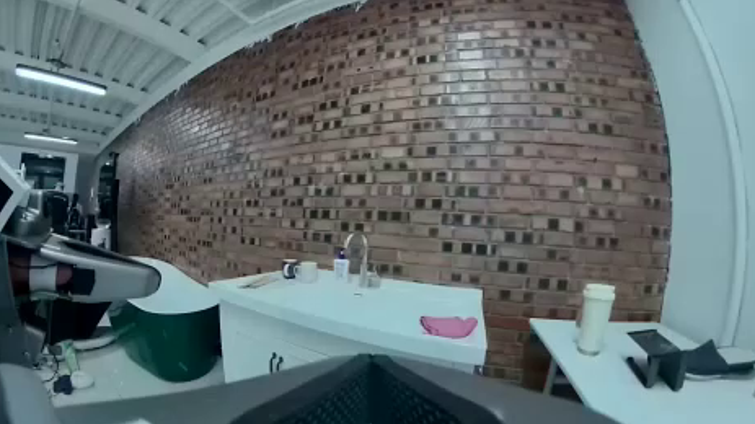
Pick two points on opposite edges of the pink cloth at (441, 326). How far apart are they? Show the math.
True size: about 14.9 cm
Endpoints: (422, 326), (475, 328)
Size in the image = sqrt((475 - 422)^2 + (328 - 326)^2) = 53 px
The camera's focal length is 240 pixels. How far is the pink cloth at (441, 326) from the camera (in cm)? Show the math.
Depth = focal length * true size / size in the image = 240 * 14.9 / 53 = 67.5 cm
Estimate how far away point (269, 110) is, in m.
1.390
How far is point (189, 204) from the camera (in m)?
1.693
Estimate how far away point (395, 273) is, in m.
1.118
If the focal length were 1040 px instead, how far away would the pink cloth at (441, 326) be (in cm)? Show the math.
Depth = focal length * true size / size in the image = 1040 * 14.9 / 53 = 292.4 cm
